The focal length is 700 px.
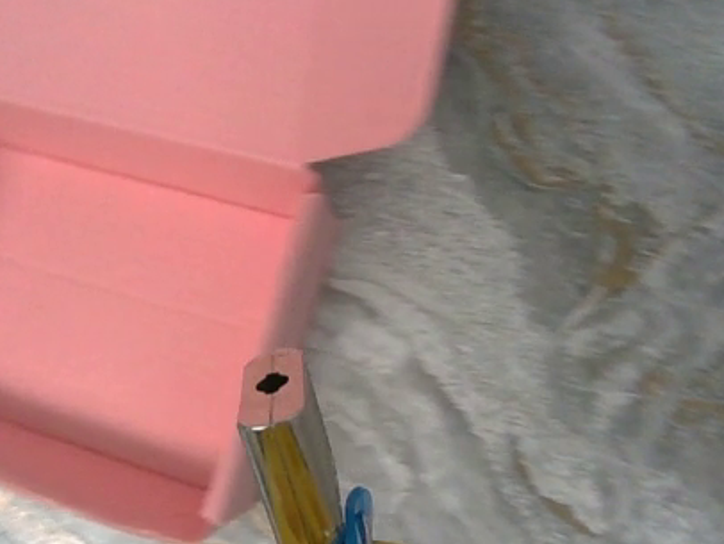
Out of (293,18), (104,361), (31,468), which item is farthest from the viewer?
(104,361)

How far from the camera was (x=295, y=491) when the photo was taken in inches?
2.99

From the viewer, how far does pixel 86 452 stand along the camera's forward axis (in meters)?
0.238

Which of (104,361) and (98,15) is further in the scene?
(104,361)

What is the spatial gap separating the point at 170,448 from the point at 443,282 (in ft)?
0.362

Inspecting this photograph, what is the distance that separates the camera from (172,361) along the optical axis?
24.2cm

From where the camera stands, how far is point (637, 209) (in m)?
0.233

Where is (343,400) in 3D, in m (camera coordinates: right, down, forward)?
(-0.006, 0.044, 0.234)

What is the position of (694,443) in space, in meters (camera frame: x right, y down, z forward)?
(0.104, 0.054, 0.218)

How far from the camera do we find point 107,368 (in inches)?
9.63

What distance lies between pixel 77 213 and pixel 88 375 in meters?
0.060

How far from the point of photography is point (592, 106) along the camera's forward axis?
241 mm

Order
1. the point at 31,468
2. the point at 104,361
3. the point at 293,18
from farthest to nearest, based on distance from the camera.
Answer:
the point at 104,361, the point at 31,468, the point at 293,18

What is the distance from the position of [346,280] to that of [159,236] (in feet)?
0.231

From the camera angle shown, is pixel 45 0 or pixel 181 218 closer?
pixel 45 0

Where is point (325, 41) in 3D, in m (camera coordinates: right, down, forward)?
(-0.010, -0.060, 0.188)

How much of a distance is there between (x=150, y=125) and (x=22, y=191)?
3.12 inches

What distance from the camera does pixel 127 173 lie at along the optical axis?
254mm

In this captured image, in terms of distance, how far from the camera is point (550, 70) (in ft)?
0.802

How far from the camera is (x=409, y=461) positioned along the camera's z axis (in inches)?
8.99

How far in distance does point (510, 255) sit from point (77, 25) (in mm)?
152

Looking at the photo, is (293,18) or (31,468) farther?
(31,468)

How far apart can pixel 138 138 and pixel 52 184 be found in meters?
0.060
